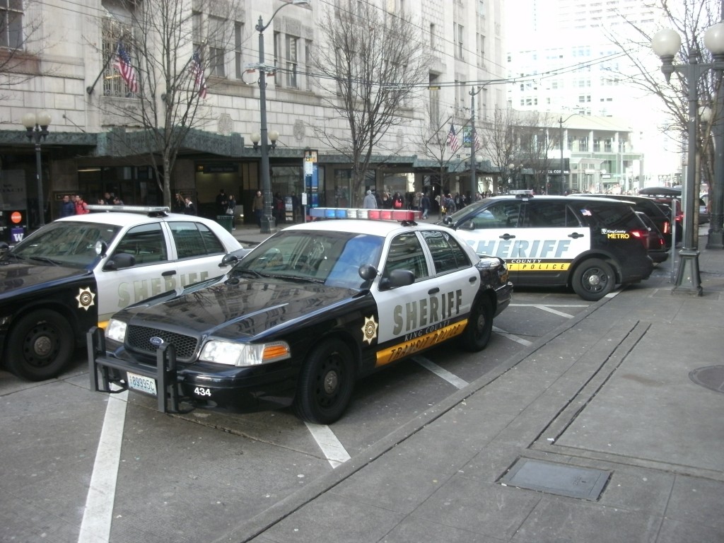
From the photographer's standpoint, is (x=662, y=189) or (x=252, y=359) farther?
(x=662, y=189)

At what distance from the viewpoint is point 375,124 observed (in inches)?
1111

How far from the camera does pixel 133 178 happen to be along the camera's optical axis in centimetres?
2859

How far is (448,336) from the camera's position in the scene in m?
7.61

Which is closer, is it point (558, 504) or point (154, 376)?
point (558, 504)

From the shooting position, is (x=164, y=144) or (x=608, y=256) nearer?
(x=608, y=256)

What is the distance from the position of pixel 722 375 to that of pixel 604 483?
3130 millimetres

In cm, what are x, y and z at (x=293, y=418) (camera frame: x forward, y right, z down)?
(600, -58, 124)

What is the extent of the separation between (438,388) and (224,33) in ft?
62.0

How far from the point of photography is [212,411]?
211 inches

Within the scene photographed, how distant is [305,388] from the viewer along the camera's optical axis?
5488mm

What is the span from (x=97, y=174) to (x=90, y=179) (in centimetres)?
32

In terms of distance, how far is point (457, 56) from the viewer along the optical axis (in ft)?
166

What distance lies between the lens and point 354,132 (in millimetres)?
27547

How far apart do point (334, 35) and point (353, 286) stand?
24433mm

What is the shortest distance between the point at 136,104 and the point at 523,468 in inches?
912

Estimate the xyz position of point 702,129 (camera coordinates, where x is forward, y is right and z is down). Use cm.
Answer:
(1978, 942, -394)

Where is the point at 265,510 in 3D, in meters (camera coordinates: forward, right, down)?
(4.24, -0.57, 1.42)

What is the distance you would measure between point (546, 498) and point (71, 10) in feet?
78.8

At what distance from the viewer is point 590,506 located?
411 centimetres

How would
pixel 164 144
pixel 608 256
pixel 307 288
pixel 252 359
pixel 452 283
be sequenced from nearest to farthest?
pixel 252 359 < pixel 307 288 < pixel 452 283 < pixel 608 256 < pixel 164 144

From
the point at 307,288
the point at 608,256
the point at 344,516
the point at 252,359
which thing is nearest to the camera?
the point at 344,516

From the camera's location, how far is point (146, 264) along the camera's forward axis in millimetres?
8008
